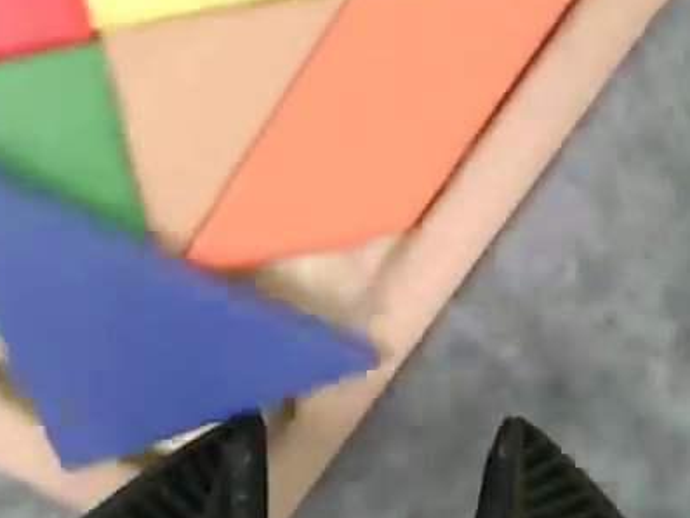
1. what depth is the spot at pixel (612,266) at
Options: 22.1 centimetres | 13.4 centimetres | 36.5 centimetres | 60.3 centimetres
13.4 centimetres
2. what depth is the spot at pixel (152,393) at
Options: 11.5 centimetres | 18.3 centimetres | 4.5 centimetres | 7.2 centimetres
11.5 centimetres
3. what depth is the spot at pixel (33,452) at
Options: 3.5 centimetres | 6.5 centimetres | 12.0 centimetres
12.0 centimetres
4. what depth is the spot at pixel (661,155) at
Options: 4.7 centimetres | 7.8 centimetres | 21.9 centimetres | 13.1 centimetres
13.1 centimetres
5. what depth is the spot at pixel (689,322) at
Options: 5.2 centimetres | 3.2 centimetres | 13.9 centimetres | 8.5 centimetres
13.9 centimetres
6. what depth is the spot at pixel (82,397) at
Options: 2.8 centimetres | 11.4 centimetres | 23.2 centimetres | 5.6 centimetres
11.4 centimetres
